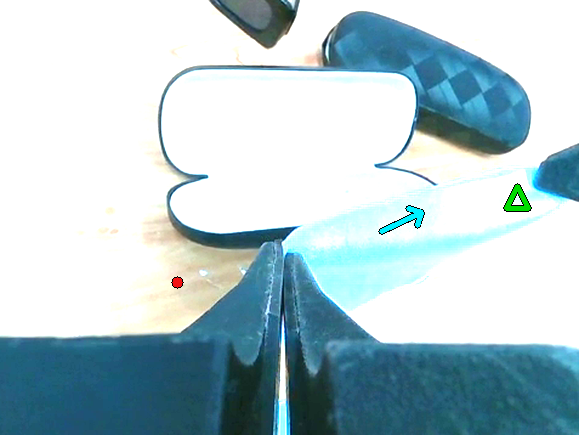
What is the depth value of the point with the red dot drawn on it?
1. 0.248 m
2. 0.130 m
1. 0.248 m
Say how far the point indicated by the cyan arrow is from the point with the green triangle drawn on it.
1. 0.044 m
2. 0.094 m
1. 0.044 m
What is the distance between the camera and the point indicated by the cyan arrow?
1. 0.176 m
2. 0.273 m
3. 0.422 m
1. 0.176 m
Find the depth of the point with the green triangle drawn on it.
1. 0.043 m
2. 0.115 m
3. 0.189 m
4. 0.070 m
3. 0.189 m
